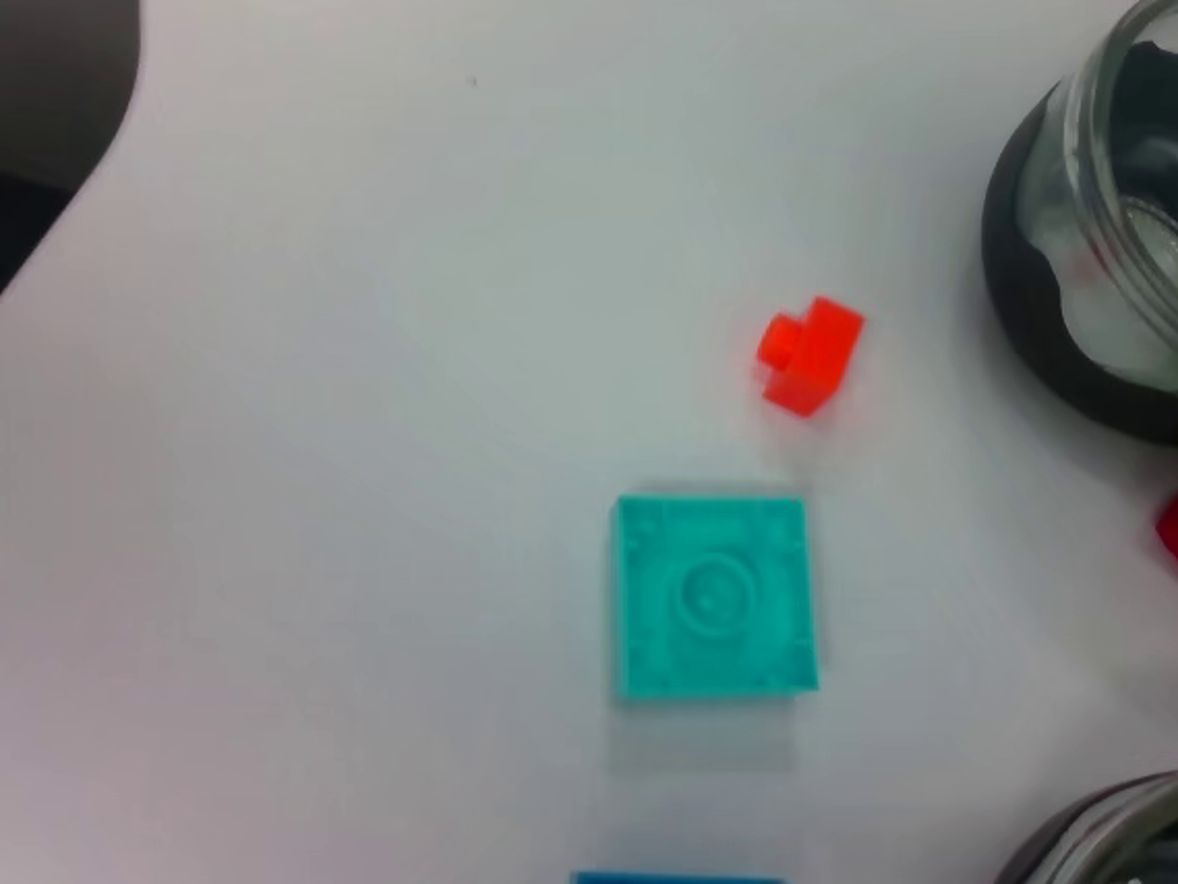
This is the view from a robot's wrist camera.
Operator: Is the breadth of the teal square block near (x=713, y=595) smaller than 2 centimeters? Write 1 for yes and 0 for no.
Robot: 0
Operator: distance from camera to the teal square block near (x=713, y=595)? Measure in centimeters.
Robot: I'd estimate 20.6 centimeters.
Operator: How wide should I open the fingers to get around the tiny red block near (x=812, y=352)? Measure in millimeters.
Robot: About 16 millimeters, judging by the image.
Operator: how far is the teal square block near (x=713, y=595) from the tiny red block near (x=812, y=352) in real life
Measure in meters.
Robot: Straight line: 0.045 meters.
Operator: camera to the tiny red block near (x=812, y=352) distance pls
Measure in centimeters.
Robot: Roughly 21.6 centimeters.
